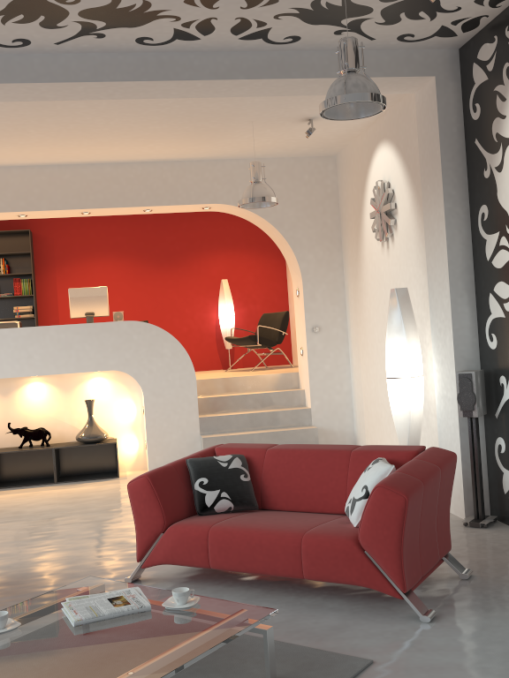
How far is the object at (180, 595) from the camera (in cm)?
348.4
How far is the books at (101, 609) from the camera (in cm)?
350.0
